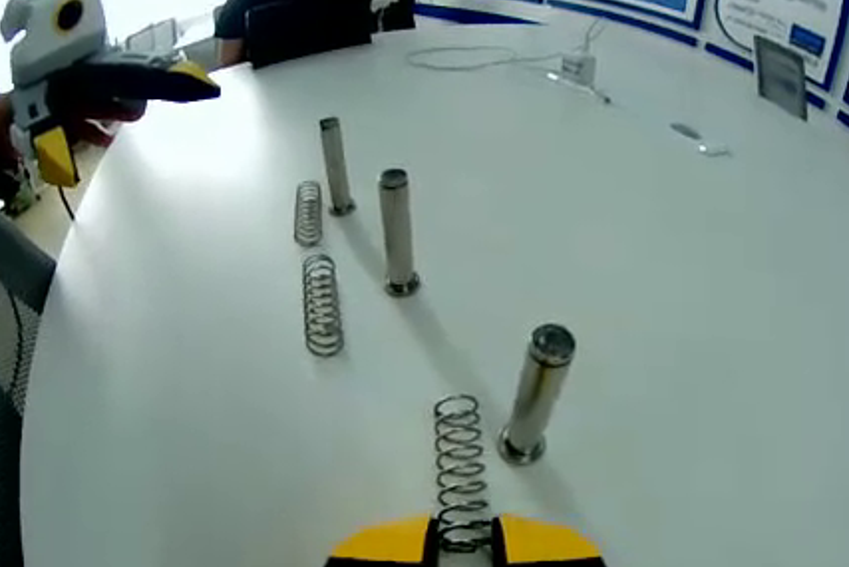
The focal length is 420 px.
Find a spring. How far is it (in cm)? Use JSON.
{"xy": [456, 416], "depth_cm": 14.8}
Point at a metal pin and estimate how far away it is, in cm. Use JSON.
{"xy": [394, 186], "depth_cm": 15.0}
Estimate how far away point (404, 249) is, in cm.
17.3
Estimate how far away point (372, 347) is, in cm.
16.8
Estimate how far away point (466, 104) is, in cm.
37.5
